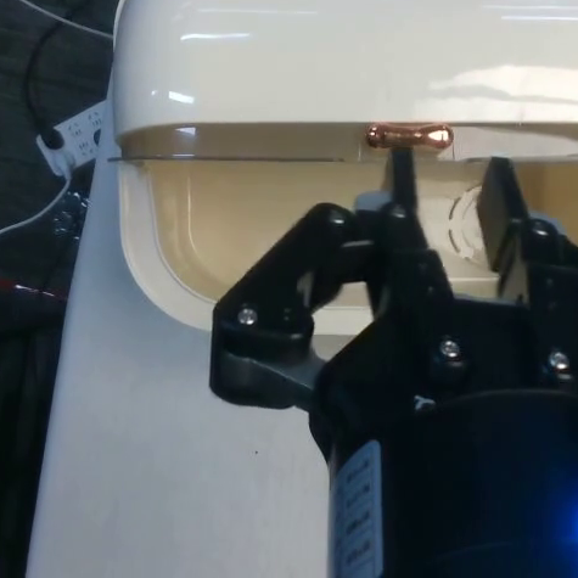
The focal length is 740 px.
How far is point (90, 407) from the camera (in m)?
0.66
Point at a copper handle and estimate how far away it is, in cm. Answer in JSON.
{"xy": [437, 136], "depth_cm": 37.0}
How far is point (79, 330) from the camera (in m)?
0.65
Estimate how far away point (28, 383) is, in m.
1.36
